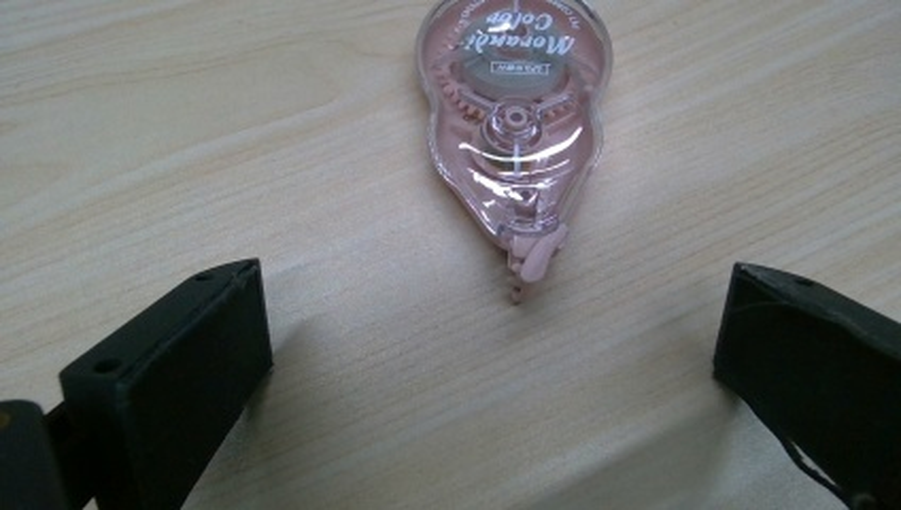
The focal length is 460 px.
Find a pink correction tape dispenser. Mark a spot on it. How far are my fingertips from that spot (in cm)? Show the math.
Where the fingertips would meet: pixel (490, 286), depth: about 11.4 cm
Pink correction tape dispenser: pixel (515, 58), depth: about 11.8 cm
Ahead = object depth - fingertip depth = 11.8 - 11.4 = 0.4 cm
Right of the fingertips: about 0.7 cm
Down from the fingertips: about -5.8 cm
Distance = sqrt(ahead^2 + right^2 + down^2) = sqrt(0.4^2 + 0.7^2 + (-5.8)^2) = 5.9 cm
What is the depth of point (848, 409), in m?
0.063
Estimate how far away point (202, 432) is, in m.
0.068
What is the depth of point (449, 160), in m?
0.112
